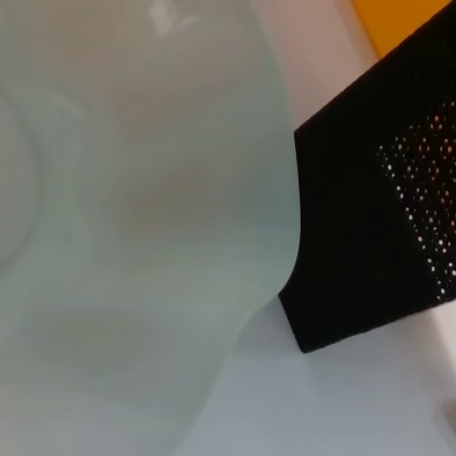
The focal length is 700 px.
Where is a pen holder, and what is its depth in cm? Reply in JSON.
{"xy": [413, 197], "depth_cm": 20.2}
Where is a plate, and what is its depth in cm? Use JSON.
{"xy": [135, 232], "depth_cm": 23.2}
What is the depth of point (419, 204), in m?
0.201
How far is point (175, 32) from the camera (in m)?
0.238
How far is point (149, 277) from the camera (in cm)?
22.4
